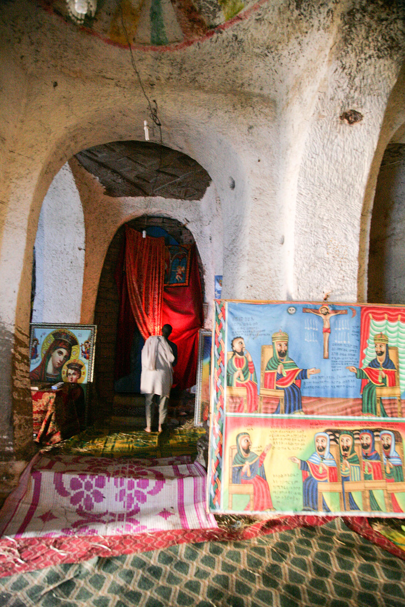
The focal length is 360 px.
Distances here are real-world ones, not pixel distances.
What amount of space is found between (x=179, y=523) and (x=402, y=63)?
337 centimetres

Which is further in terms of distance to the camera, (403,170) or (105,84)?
(403,170)

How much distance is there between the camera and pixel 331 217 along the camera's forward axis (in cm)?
264

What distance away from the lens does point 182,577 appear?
5.89 ft

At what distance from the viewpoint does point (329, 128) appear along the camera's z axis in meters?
2.55

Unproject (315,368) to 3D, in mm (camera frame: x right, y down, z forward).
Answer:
(707, 408, 2260)

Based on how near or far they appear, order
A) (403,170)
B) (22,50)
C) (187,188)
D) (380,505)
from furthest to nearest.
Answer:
(187,188), (403,170), (22,50), (380,505)

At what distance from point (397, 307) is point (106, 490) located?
7.73 ft

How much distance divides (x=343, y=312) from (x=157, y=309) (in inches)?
150

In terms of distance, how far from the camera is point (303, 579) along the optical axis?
180cm

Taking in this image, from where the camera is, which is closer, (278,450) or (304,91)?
(278,450)

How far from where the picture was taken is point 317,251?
2611 millimetres

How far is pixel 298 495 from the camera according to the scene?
6.81ft

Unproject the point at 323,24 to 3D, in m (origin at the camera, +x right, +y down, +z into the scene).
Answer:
(0.79, -1.84, 2.36)

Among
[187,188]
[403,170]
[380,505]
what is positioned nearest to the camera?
[380,505]

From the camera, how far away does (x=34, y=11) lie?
2.43 metres

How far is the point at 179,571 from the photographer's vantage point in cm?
183

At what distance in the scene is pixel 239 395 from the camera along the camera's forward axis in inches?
86.7

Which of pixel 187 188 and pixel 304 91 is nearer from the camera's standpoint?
pixel 304 91

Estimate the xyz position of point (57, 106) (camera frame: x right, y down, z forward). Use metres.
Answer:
(-1.14, -1.54, 2.82)

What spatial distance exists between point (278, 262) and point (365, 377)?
3.53ft

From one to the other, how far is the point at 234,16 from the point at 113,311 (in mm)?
4398

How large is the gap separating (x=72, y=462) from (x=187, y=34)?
135 inches
